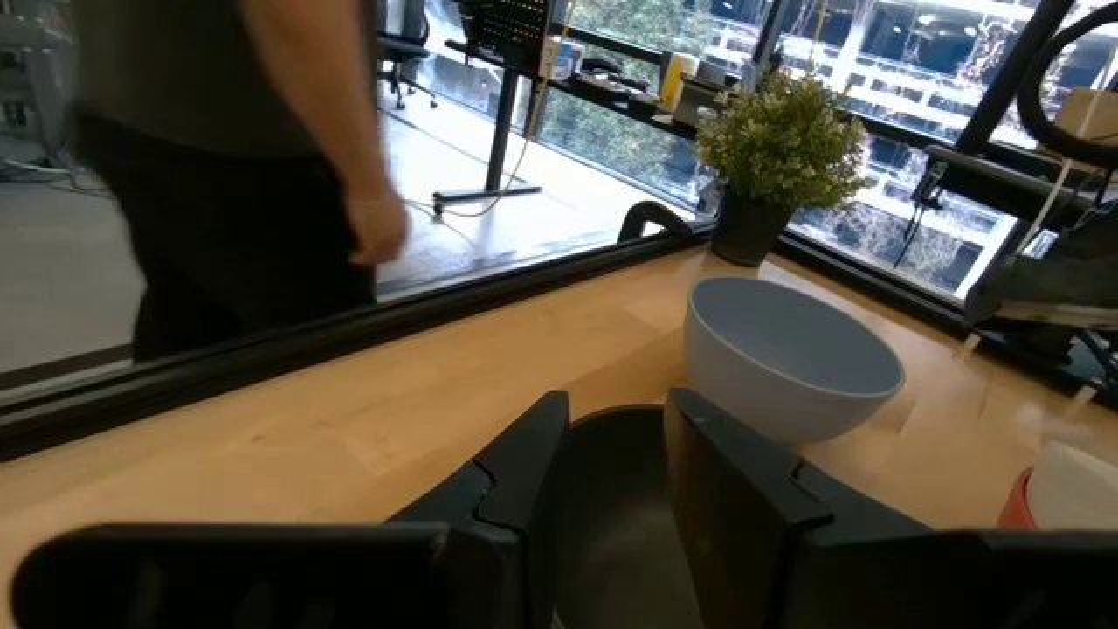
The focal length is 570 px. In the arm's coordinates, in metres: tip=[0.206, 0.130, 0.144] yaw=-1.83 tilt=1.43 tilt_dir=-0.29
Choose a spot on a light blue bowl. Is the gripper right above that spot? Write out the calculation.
Light blue bowl: pixel (786, 357)
Going straight down, the gripper lands: below the image
Gap right in the image ≈ 0.208 m
Gap up in the image ≈ 0.307 m
Image right, in the arm's axes = (cos(yaw), sin(yaw)) = (cos(-1.83), sin(-1.83)) = (-0.256, -0.967)
Image up, in the arm's axes = (-sin(yaw), cos(yaw)) = (0.967, -0.256)
Move = gap right × image right + gap up × image up = 0.208 × (-0.256, -0.967) + 0.307 × (0.967, -0.256) = (0.244, -0.280) m
Goal = tip + move = (0.206, 0.130) + (0.244, -0.280) = (0.450, -0.150) m
Length of the move = √(0.244² + (-0.280)²) = 0.371 m
Lined up (within 0.02 m)? 0.371 ≥ 0.02, so no
